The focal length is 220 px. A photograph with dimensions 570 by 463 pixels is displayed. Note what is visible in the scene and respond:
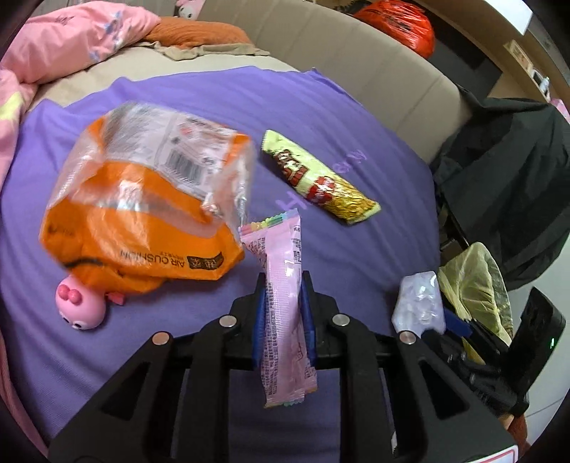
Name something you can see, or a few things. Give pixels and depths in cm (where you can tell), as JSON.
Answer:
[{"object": "purple bedspread", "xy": [320, 106], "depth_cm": 45.8}, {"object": "pink quilt", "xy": [71, 38]}, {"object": "pink toy", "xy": [80, 306]}, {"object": "yellow-green snack packet", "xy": [316, 181], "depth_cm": 22.7}, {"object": "pink snack wrapper", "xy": [283, 303], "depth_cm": 10.0}, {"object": "yellow trash bag", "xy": [477, 285]}]

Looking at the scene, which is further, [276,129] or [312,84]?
[312,84]

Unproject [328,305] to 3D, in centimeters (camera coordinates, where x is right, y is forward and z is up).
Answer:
(2.0, 9.1, -3.4)

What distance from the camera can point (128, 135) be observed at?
105mm

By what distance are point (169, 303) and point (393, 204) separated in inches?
12.62

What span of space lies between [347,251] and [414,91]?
0.731 metres

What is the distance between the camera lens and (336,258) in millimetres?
203

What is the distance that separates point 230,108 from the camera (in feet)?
0.978

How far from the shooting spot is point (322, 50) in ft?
2.089

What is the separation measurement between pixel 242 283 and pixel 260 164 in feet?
0.469

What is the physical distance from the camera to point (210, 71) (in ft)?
1.262

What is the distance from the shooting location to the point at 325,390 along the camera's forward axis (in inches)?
4.85

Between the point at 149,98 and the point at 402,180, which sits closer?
the point at 149,98

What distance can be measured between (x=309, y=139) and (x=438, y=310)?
301 millimetres

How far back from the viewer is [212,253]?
13.3 cm

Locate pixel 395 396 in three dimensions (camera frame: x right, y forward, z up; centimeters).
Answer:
(3.7, 4.8, -5.5)

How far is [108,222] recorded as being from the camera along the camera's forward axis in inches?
3.43

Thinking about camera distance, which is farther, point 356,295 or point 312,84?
point 312,84
